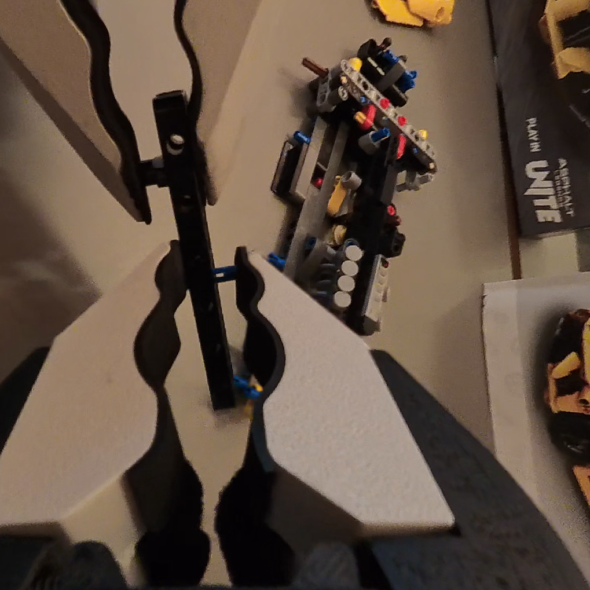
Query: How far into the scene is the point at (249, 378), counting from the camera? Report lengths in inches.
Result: approximately 8.6 in
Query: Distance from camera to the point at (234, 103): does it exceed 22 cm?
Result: no
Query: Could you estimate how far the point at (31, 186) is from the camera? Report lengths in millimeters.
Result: approximately 155 mm
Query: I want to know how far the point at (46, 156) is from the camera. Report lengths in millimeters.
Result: approximately 160 mm
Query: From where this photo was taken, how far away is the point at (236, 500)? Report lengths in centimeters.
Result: approximately 20.5 cm
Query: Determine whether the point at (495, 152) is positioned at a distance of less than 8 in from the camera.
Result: no
